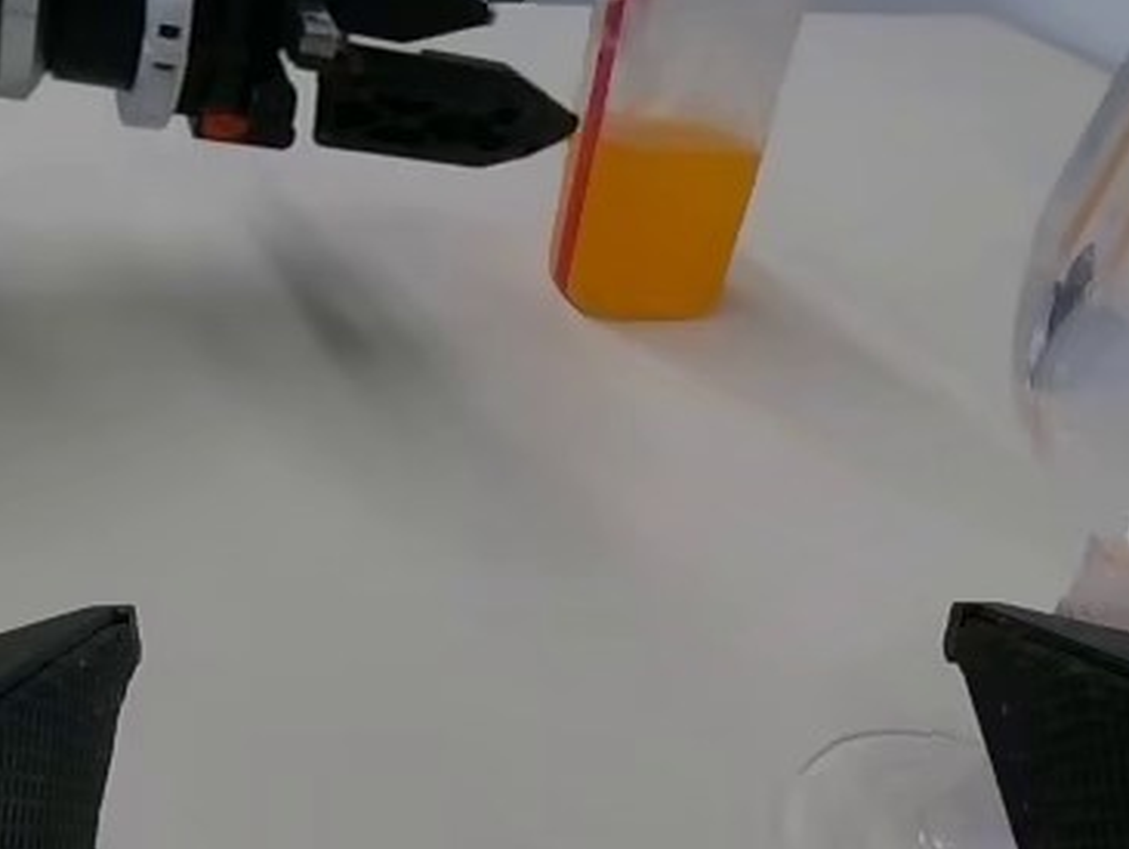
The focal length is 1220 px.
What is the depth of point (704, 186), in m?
0.376
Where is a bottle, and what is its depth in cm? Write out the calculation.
Position in the image: (701, 10)
Edge pixels: (597, 25), (782, 74)
Size in pixels = √((782 − 597)² + (74 − 25)²) = 191 px
Physical size ≈ 5.8 cm
Distance from the camera = focal length × physical size ÷ size in pixels = 1220 × 5.8 ÷ 191 = 37.0 cm
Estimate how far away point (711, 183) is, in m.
0.375
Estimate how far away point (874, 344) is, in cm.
40.9
